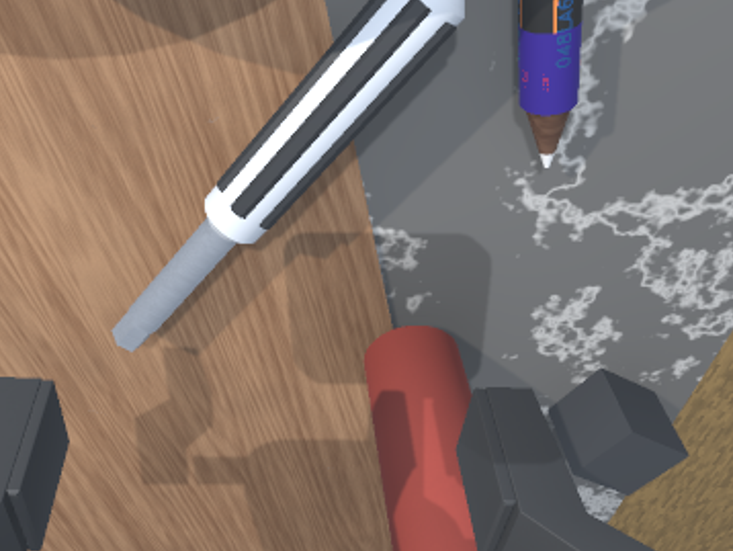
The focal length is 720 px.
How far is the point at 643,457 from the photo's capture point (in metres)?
0.244

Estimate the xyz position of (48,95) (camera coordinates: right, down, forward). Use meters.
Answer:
(-0.075, -0.042, 0.160)

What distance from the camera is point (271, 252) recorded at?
0.201m

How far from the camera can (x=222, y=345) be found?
224 millimetres

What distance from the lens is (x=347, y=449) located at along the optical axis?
267mm

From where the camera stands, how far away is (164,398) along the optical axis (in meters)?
0.238

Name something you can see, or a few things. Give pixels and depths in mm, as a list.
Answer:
- block (615, 433): 239 mm
- screwdriver (308, 132): 156 mm
- cylinder (430, 484): 187 mm

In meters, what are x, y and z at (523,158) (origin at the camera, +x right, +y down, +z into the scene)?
(0.040, -0.030, 0.192)

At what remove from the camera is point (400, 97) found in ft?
0.575

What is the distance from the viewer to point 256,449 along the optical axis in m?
0.261

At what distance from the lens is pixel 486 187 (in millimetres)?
197
